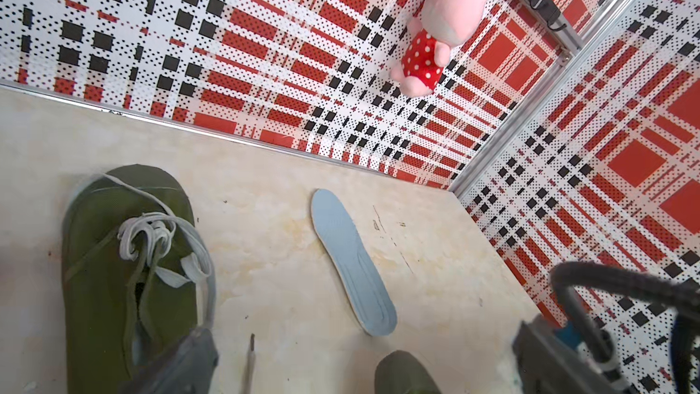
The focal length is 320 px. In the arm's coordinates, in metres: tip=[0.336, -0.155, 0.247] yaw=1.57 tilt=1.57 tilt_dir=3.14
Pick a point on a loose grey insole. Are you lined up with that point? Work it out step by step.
Loose grey insole: at (352, 260)
Spot straight below the gripper: below the image
Offset right in the image: about 0.110 m
Offset up in the image: about 0.289 m
Image right, in the arm's axes = (cos(yaw), sin(yaw)) = (cos(1.57), sin(1.57)) = (0.001, 1.000)
Image up, in the arm's axes = (-sin(yaw), cos(yaw)) = (-1.000, 0.001)
Move = offset right * image right + offset up * image up = 0.110 * (0.001, 1.000) + 0.289 * (-1.000, 0.001) = (-0.289, 0.110) m
New position = tip + move = (0.336, -0.155) + (-0.289, 0.110) = (0.047, -0.045) m
Length of the move = sqrt((-0.289)^2 + 0.110^2) = 0.309 m
Lined up (within 0.02 m)? 0.309 >= 0.02, so no
